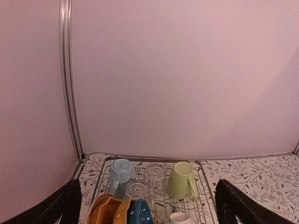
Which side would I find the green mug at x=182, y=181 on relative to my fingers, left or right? Right, judging by the image.
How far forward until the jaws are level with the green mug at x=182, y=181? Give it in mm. 217 mm or so.
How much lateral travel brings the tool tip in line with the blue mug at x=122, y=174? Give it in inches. Something like 2.7 in to the left.
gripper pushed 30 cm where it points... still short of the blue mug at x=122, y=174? no
